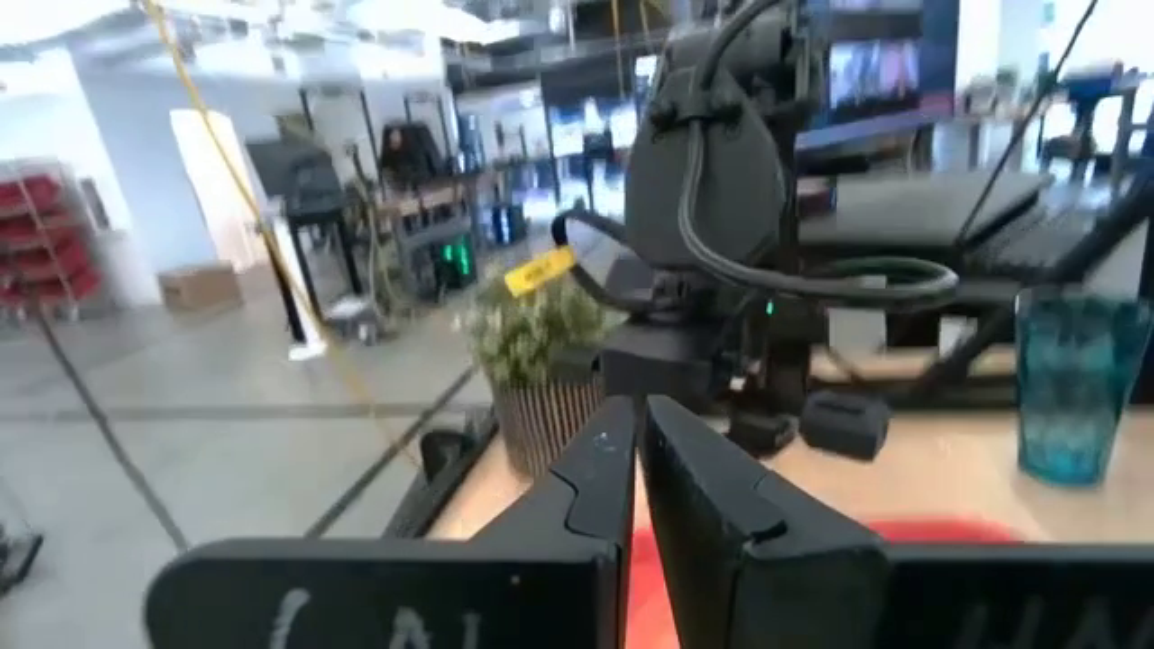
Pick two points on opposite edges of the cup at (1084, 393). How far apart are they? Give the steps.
True span ≈ 16.9 cm
Edges: (1084, 294), (1084, 485)
Span in pixels = 485 - 294 = 191 px
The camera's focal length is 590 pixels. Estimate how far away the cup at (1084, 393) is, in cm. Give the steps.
Depth = focal length × true span / span in pixels = 590 × 16.9 / 191 = 52.2 cm
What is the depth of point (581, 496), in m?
0.067
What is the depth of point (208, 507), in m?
2.376
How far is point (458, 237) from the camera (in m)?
5.378
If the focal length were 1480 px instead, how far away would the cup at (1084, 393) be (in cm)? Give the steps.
Depth = focal length × true span / span in pixels = 1480 × 16.9 / 191 = 131.0 cm
